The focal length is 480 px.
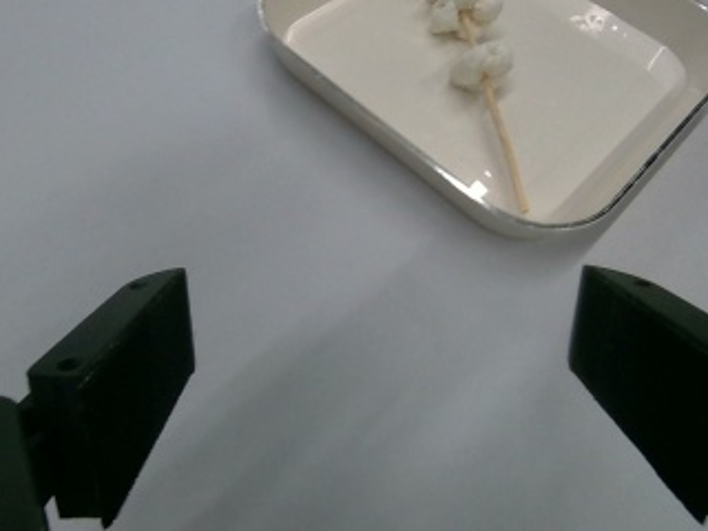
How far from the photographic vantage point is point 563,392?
143mm

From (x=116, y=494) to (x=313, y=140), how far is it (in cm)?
13.5

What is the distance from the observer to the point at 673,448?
0.08 metres

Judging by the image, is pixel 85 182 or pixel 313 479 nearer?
pixel 313 479

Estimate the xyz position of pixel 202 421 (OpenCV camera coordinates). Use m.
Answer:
(-0.041, 0.042, 0.128)

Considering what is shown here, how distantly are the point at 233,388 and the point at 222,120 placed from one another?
9.9cm

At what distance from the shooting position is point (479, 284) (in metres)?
0.16

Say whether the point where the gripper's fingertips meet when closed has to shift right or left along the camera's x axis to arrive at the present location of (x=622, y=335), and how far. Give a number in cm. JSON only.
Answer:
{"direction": "right", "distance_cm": 4.3}

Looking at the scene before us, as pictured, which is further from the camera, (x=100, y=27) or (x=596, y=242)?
(x=100, y=27)

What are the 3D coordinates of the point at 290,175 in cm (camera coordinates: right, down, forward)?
(-2.2, -3.1, 16.7)

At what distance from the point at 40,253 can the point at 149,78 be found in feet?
0.26

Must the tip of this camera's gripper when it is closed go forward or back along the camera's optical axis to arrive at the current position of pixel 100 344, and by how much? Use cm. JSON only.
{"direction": "back", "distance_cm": 4.7}

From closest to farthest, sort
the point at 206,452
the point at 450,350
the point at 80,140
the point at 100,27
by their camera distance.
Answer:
the point at 206,452
the point at 450,350
the point at 80,140
the point at 100,27

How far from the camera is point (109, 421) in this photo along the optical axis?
66 millimetres

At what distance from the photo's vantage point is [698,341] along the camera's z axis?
0.234 ft

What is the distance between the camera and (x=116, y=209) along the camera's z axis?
0.15m

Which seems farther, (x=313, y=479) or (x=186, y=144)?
(x=186, y=144)

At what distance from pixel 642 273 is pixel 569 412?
0.06 metres

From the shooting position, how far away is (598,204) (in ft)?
0.54

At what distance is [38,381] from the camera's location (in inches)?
2.35

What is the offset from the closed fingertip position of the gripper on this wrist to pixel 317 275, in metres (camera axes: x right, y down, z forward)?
(-0.016, -0.004, 0.037)

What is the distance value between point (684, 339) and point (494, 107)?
0.437ft

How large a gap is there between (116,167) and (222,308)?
6.6 centimetres

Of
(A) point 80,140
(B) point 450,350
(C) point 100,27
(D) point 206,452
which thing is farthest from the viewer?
(C) point 100,27

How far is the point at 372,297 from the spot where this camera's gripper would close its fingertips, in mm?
36

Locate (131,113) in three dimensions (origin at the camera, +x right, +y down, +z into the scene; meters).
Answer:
(-0.082, -0.056, 0.172)

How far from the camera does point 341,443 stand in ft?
0.42
